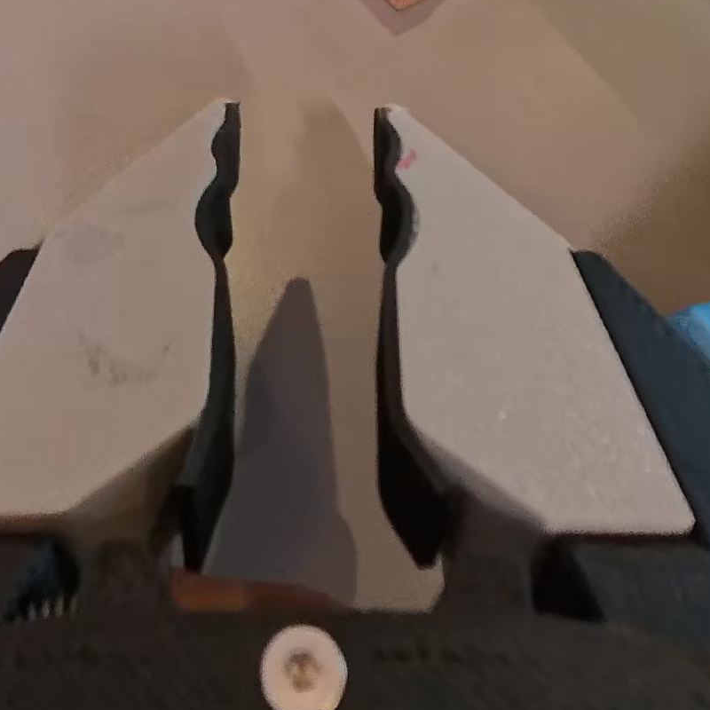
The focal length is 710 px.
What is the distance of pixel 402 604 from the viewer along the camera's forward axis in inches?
6.74

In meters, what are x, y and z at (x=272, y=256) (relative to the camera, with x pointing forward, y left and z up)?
(0.181, 0.021, 0.027)

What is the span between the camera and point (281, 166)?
0.617ft

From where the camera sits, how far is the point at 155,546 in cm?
7.7

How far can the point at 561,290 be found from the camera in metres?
0.09

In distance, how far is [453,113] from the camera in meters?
0.22

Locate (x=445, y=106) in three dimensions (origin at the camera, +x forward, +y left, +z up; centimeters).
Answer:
(21.7, -2.9, 8.0)

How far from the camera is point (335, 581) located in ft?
0.55

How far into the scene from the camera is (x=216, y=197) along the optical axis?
4.02 inches

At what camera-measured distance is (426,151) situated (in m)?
0.11

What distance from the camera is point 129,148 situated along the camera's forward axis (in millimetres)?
173
